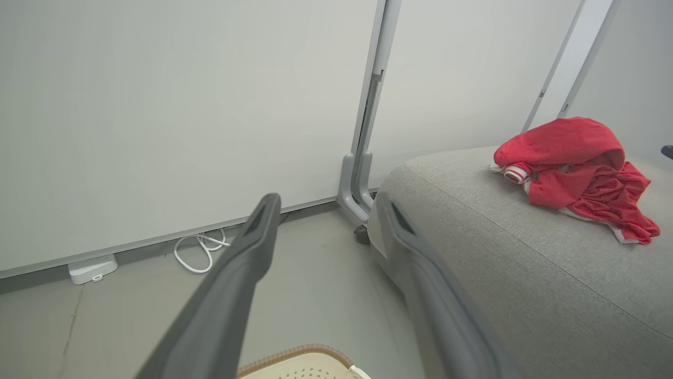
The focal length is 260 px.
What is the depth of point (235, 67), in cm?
54.5
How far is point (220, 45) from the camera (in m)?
0.510
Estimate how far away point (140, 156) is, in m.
0.530
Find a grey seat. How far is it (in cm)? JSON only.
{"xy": [569, 290], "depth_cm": 32.2}
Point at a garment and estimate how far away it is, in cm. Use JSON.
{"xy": [561, 158], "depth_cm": 39.3}
